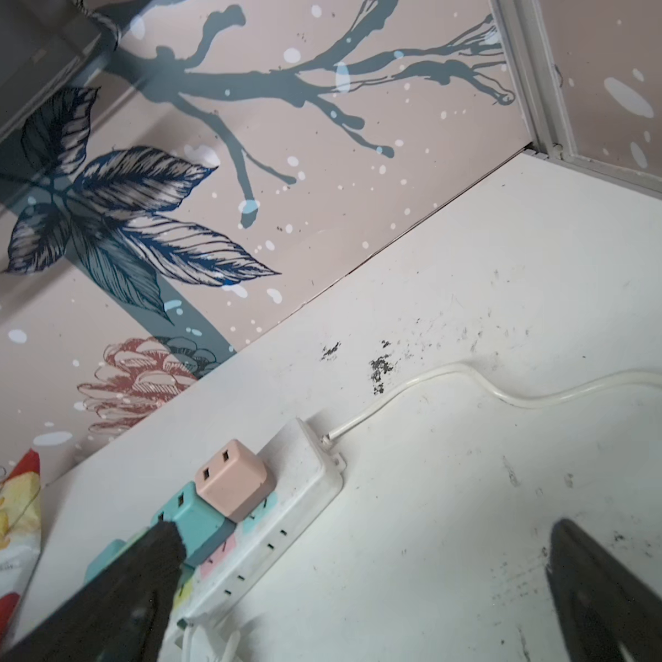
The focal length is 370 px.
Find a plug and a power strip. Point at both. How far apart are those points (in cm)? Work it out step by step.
Plug: pixel (235, 481), depth ≈ 27.8 cm
Power strip: pixel (305, 467), depth ≈ 29.3 cm
Difference in the image plane ≈ 5.0 cm
Depth difference = 29.3 - 27.8 = 1.5 cm
Total distance = √(difference in the image plane² + depth difference²) = √(5.0² + 1.5²) = 5.2 cm
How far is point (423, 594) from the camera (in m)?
0.217
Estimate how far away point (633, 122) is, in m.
0.385
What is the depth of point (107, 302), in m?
0.567
